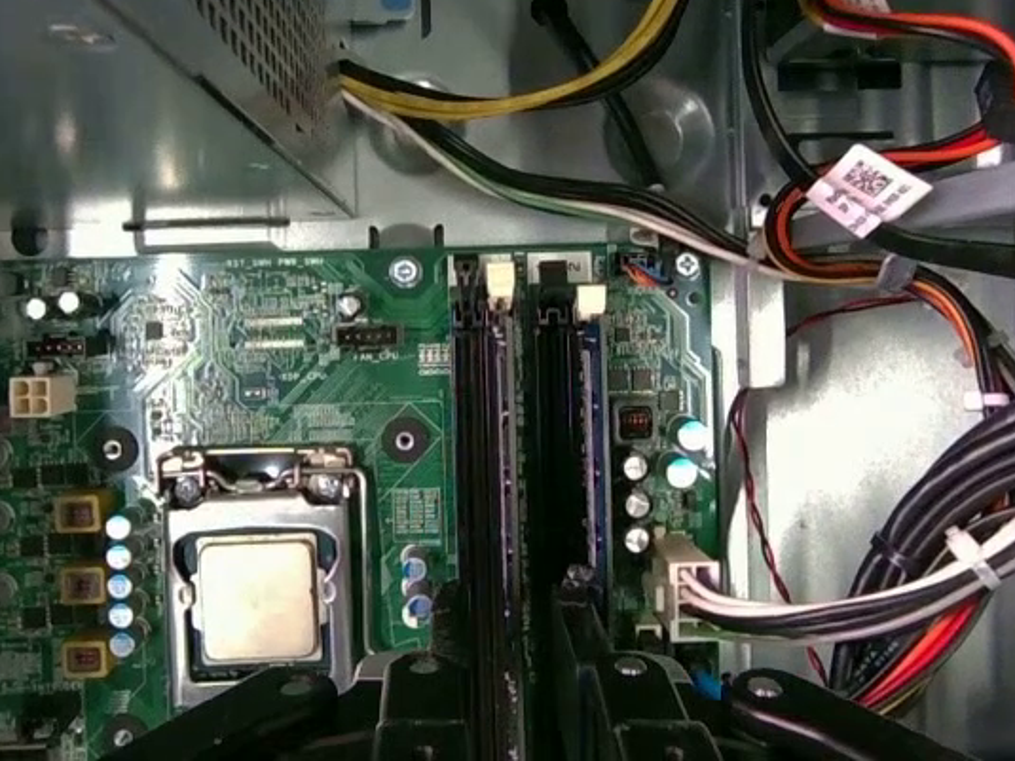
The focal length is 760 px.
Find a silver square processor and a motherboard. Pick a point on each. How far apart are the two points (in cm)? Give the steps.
Silver square processor: at (257, 608), depth ≈ 18.9 cm
Motherboard: at (164, 477), depth ≈ 19.1 cm
Offset in the image plane ≈ 4.1 cm
Depth offset = 19.1 - 18.9 = 0.2 cm
Distance = √(offset in the image plane² + depth offset²) = √(4.1² + 0.2²) = 4.1 cm
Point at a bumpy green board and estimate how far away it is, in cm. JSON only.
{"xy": [224, 357], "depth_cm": 19.4}
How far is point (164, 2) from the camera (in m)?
0.07
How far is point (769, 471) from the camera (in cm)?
21.1
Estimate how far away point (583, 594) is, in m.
0.14
